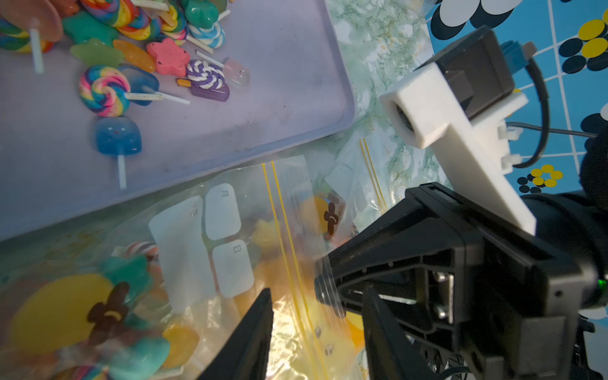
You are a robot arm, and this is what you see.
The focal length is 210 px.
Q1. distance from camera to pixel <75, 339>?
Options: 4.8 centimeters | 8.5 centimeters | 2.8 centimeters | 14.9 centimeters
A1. 8.5 centimeters

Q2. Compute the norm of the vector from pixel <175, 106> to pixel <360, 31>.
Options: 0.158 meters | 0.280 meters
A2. 0.280 meters

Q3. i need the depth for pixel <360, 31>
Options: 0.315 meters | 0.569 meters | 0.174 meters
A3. 0.315 meters

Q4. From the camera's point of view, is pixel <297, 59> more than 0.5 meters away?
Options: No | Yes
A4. No

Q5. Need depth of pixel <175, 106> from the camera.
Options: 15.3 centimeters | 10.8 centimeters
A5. 15.3 centimeters

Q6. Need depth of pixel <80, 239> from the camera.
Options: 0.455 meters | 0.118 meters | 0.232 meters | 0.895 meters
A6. 0.118 meters

